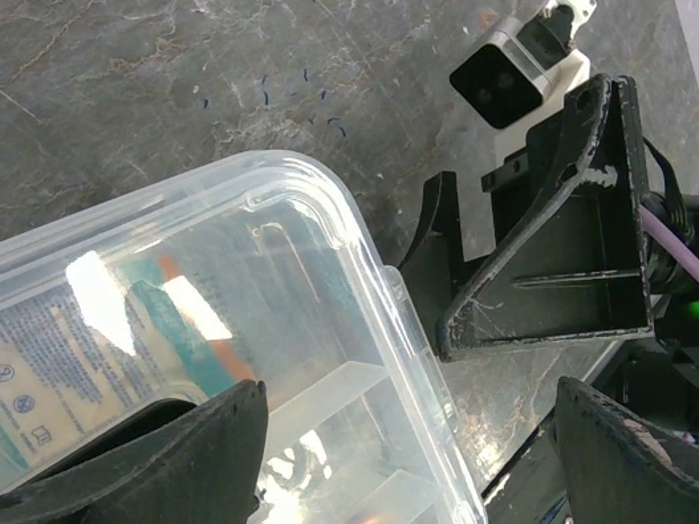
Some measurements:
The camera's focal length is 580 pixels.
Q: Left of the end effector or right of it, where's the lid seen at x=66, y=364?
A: left
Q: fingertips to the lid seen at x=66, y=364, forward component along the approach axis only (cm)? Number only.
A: 5.4
